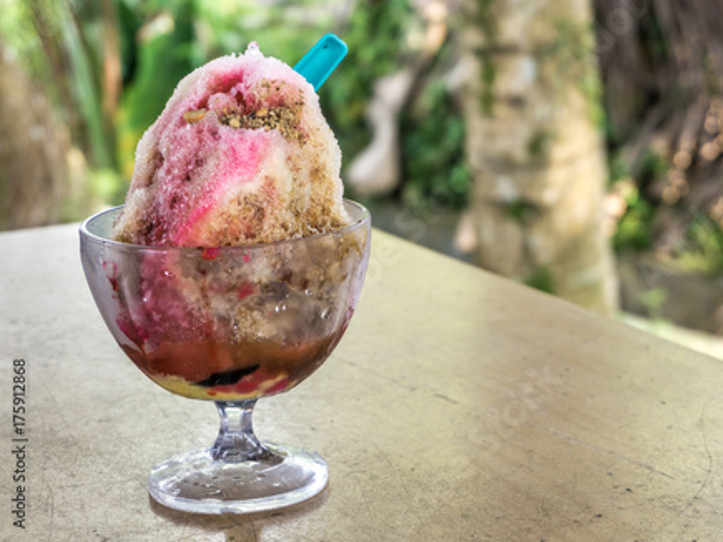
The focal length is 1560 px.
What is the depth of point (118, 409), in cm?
66.8
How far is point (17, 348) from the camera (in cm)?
74.4
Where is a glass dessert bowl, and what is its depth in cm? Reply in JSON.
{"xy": [230, 344], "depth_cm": 55.4}
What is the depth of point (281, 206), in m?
0.567
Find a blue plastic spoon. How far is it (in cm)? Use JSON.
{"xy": [321, 60], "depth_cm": 60.2}
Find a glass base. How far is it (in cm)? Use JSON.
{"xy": [238, 481], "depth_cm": 58.7}
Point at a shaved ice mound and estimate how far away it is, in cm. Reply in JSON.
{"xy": [235, 162], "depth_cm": 56.0}
